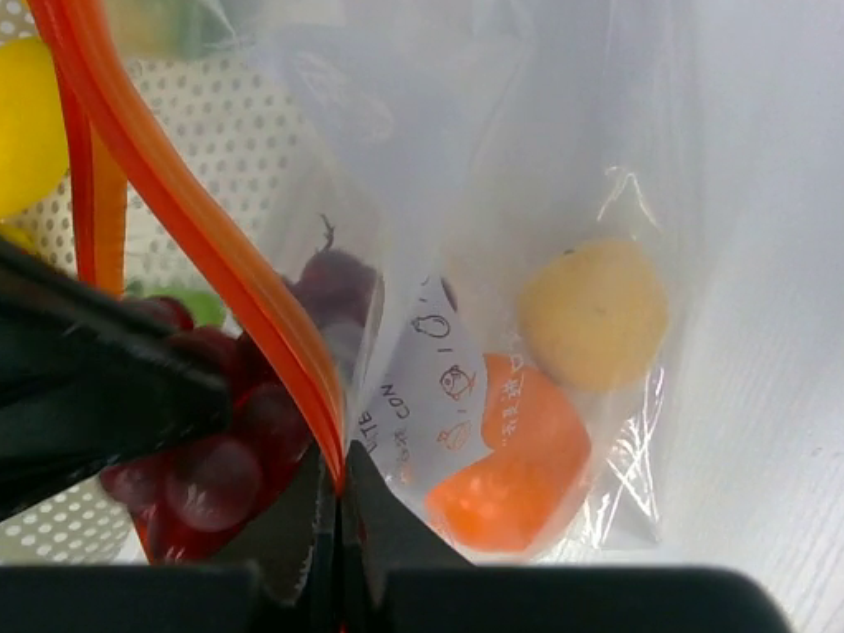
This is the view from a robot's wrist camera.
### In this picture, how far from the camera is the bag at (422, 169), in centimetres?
approx. 30.5 centimetres

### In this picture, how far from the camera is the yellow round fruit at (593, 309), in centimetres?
approx. 28.8 centimetres

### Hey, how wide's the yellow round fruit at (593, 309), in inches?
approx. 2.5 inches

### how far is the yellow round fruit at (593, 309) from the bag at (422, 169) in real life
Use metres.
approx. 0.102 metres

